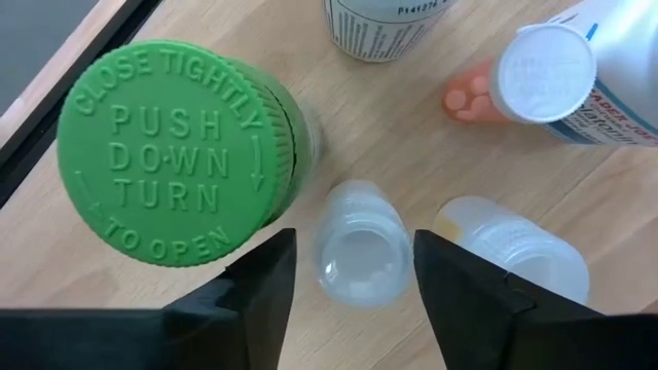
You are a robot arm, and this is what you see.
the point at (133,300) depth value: 17.8 cm.
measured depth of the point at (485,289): 6.7 cm.
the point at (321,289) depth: 17.1 cm.
